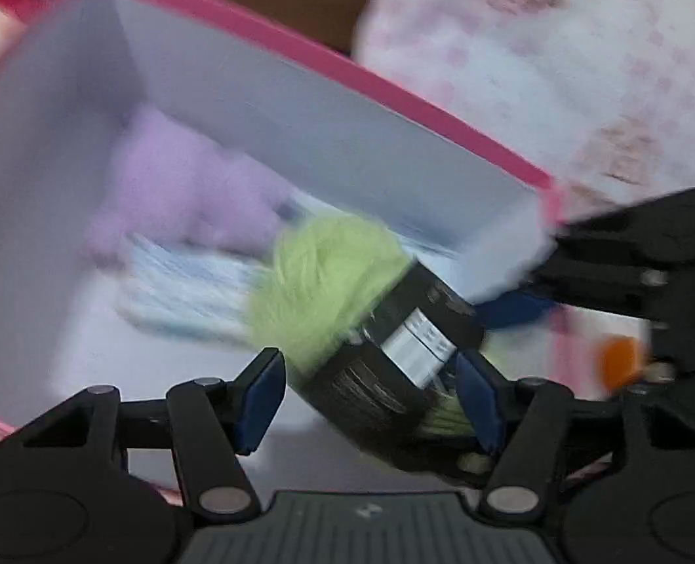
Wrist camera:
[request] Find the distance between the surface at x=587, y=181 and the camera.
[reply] Roughly 0.290 meters.
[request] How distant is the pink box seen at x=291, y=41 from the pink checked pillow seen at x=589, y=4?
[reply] Looks like 0.185 meters.
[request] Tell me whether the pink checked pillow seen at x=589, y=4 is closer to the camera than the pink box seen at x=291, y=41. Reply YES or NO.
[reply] NO
